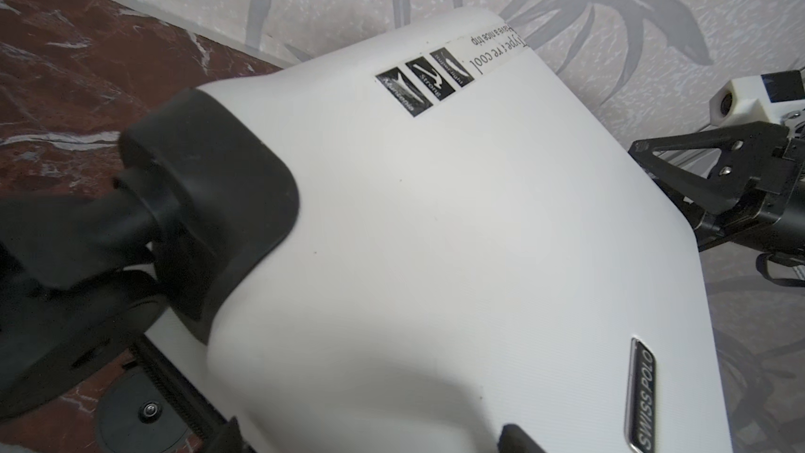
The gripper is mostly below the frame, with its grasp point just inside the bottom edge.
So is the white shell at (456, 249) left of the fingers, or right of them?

right

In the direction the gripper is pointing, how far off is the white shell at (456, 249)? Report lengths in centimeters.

5.6

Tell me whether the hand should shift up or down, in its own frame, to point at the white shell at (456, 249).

up

